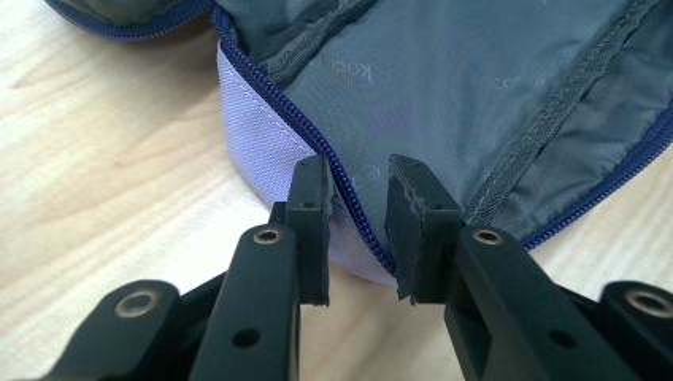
**Question:** Could you estimate how far the point at 159,27 is from the camera?
**Answer:** About 12.4 cm

**Question:** depth of the case @ 443,78
**Answer:** About 13.6 cm

**Question:** Can you tell how far the point at 27,50 is from the camera?
**Answer:** About 14.2 cm

**Question:** the point at 470,207 further than 20 cm from cam
Answer yes or no.
**Answer:** No

**Question:** Distance of the point at 173,265 from the lens?
**Answer:** About 12.0 cm

**Question:** Next, the distance between the point at 27,50 and the point at 470,207.
**Answer:** About 18.5 cm

**Question:** Give the depth of the point at 54,221 relative to the camera.
**Answer:** About 12.1 cm

**Question:** The point at 476,165 is how far from the camera?
**Answer:** About 11.7 cm

